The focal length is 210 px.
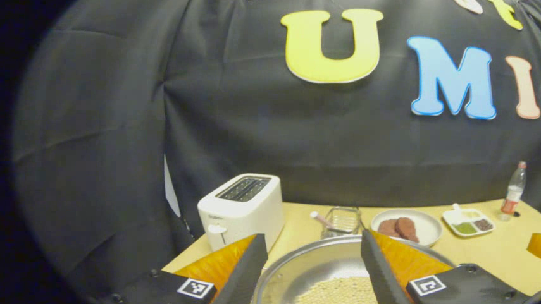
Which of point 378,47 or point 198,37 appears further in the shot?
point 198,37

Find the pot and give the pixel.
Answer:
[334,303]

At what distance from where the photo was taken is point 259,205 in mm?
407

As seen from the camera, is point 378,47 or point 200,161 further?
point 200,161

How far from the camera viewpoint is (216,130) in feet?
2.517

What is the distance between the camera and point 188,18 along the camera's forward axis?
746mm

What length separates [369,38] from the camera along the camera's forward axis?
530 millimetres

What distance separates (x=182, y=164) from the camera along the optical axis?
0.848m

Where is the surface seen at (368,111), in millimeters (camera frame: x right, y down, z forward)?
(311, -150, 583)

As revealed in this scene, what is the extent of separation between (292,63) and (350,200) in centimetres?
58.2

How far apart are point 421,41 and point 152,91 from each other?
3.545ft

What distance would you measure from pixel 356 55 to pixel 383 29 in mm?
182

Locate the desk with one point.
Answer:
(492, 256)

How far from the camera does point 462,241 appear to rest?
315 mm

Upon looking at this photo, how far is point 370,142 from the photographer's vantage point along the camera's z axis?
0.598 meters

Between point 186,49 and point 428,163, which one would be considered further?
point 186,49

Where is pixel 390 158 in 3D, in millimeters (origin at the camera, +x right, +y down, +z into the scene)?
(391, 26, 583)

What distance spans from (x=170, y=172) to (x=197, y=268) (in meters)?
0.896

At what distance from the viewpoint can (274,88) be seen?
26.27 inches
